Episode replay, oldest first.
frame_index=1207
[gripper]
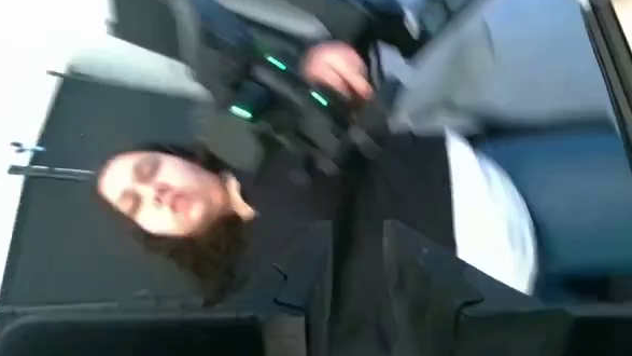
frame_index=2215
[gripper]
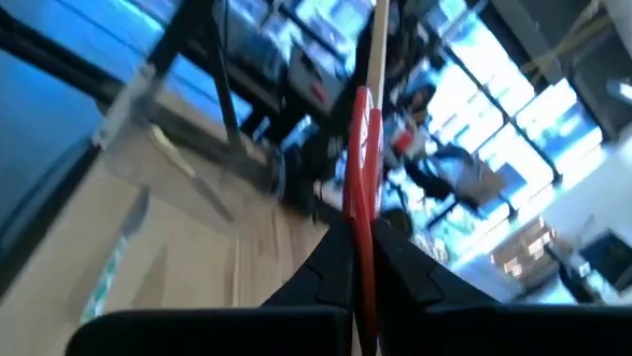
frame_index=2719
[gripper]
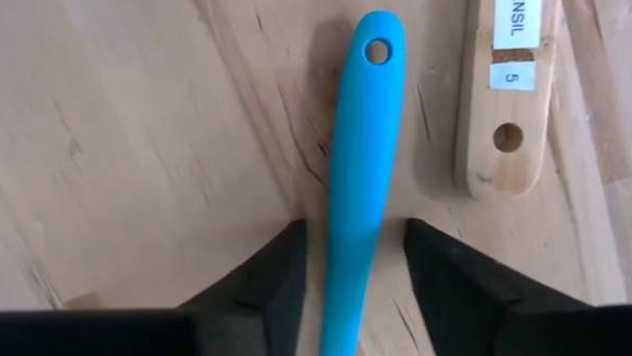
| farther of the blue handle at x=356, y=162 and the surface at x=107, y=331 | blue handle at x=356, y=162 |
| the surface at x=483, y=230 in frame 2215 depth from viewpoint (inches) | 135.3 |
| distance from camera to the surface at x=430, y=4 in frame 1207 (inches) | 21.1 |
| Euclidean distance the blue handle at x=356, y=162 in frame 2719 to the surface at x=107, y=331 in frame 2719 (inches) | 2.4 |
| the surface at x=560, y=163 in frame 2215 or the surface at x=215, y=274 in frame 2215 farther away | surface at x=560, y=163 in frame 2215 |
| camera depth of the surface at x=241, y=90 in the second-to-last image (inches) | 38.5 |
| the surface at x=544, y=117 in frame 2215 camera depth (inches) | 115.7 |
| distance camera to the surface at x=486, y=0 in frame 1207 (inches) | 18.5 |
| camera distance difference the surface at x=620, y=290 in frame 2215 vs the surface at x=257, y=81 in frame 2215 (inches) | 53.5 |
